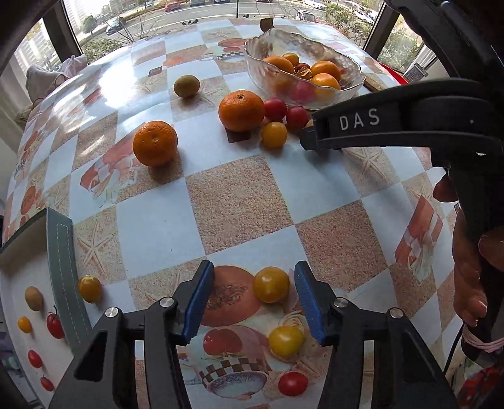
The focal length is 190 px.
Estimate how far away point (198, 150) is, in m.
0.151
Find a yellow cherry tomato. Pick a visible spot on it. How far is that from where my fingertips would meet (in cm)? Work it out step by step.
Where the fingertips would meet: at (253, 265), depth ≈ 13.1 cm
Yellow cherry tomato: at (272, 283), depth ≈ 10.8 cm
Ahead = object depth − fingertip depth = 10.8 − 13.1 = -2.3 cm
Right of the fingertips ≈ 1.1 cm
Down from the fingertips ≈ 0.5 cm
Straight-line distance = √(ahead² + right² + down²) = √((-2.3)² + 1.1² + 0.5²) = 2.6 cm
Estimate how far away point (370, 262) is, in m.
0.131
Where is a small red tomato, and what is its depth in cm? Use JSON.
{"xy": [275, 108], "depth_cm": 15.1}
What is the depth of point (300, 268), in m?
0.108
